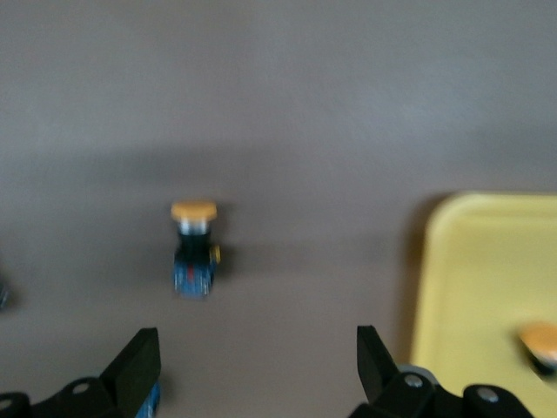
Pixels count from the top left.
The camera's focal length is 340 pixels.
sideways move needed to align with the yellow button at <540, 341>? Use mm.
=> right: 250 millimeters
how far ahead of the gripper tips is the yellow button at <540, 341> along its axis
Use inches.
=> 5.2 inches
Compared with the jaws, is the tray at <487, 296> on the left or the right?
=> right
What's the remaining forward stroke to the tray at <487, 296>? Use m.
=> 0.147 meters
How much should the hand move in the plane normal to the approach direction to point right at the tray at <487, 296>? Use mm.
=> right: 209 millimeters, down: 39 millimeters
